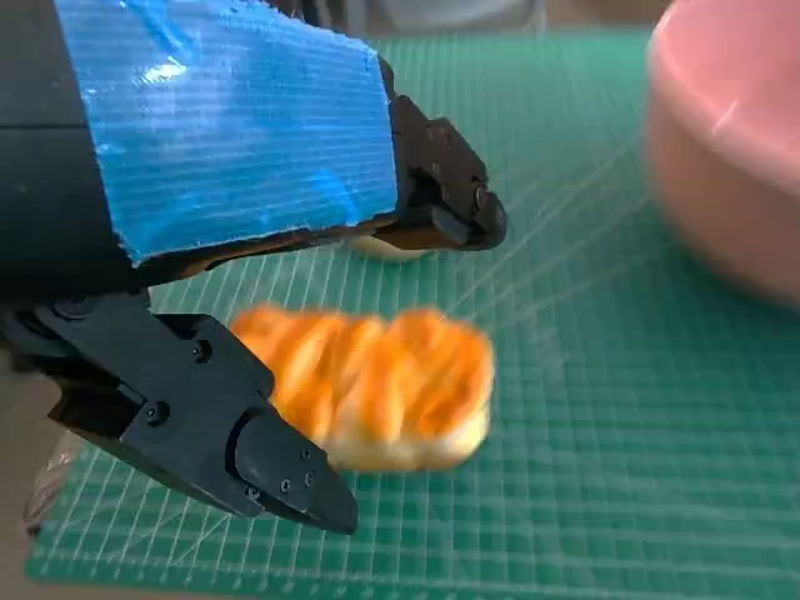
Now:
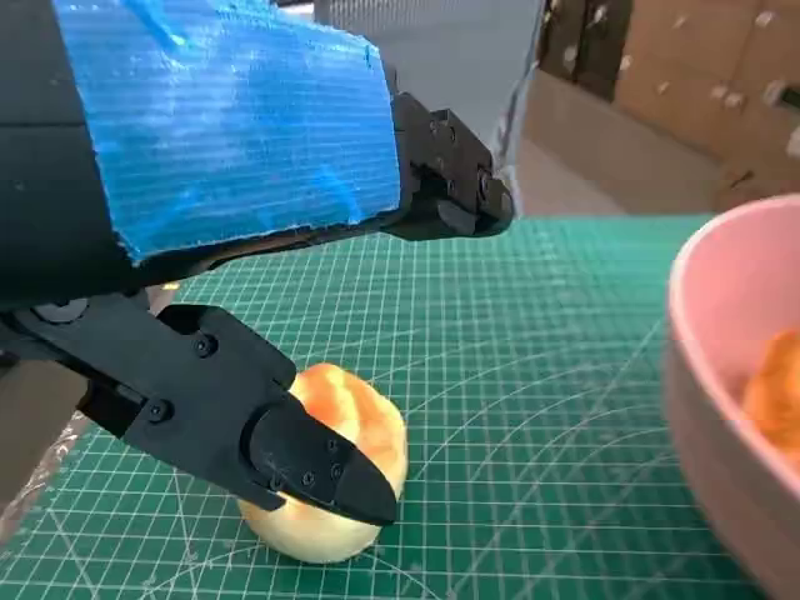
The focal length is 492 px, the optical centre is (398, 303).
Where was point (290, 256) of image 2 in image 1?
hidden
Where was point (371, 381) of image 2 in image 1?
hidden
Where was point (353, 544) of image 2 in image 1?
hidden
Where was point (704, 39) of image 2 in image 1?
out of view
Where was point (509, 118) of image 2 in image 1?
out of view
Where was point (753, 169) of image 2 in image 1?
out of view
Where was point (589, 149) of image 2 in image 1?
out of view
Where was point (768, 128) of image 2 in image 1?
out of view
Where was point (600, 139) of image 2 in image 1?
out of view
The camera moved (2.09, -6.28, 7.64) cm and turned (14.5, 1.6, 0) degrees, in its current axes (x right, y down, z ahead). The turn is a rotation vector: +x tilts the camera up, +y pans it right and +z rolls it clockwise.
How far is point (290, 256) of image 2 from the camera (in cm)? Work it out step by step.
In image 1: hidden, so can't triangulate
Estimated depth: about 35.4 cm
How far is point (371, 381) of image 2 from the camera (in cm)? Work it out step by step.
In image 1: hidden, so can't triangulate
Estimated depth: about 25.8 cm
